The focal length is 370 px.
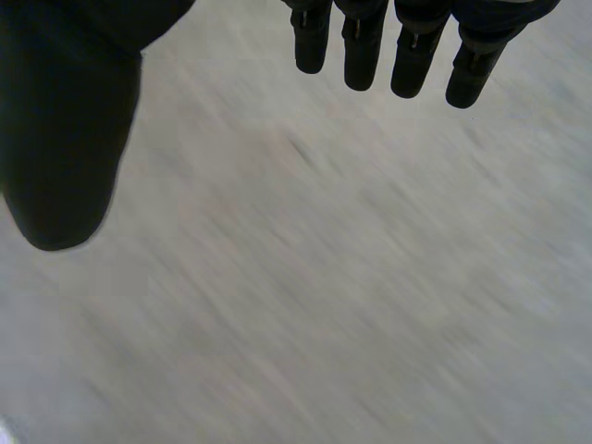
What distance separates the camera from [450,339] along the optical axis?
1.887ft

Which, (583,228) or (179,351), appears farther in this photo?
(583,228)

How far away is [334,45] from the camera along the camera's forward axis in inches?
25.62

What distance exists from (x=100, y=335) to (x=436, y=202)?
0.563 m

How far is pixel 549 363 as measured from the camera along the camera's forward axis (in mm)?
586

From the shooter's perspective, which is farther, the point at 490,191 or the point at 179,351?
the point at 490,191

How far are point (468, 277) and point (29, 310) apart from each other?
2.197 ft

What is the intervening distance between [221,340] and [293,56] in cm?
48.8

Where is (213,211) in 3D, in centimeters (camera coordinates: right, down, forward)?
(-12.4, -1.2, 57.0)

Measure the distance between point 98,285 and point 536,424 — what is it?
2.303 feet

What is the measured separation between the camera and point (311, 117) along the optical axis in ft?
2.043

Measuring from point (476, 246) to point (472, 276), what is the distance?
0.051 meters

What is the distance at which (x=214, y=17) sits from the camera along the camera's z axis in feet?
2.096

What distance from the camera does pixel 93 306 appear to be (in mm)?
521

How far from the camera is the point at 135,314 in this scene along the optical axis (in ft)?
1.725

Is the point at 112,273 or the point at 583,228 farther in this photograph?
the point at 583,228

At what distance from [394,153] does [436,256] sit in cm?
18.8

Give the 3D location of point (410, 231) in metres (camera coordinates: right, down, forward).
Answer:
(0.194, 0.021, 0.604)

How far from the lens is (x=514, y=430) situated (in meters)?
0.558

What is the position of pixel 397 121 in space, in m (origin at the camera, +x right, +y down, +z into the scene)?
(0.184, -0.172, 0.642)

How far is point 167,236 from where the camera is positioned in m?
0.553
